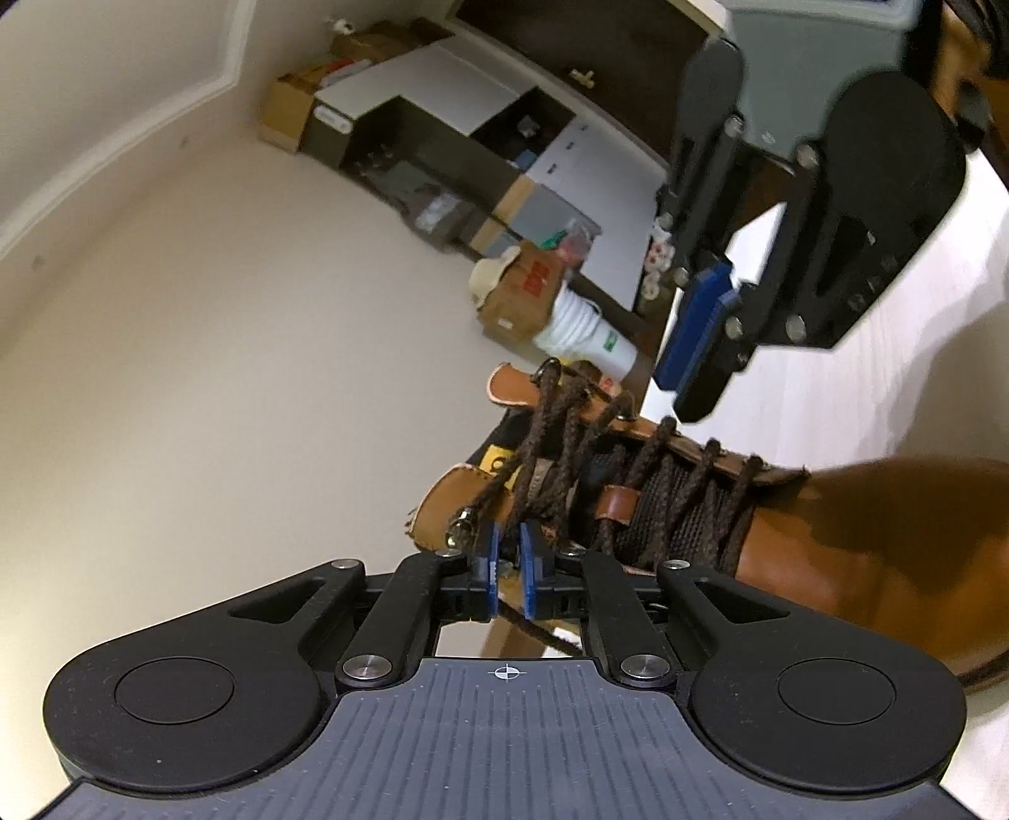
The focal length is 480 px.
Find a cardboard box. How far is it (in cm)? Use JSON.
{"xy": [516, 308], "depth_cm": 206.4}
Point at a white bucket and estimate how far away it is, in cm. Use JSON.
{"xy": [576, 331], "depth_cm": 212.0}
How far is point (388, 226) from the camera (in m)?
2.189
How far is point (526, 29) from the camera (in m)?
2.572
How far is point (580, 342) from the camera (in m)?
2.121
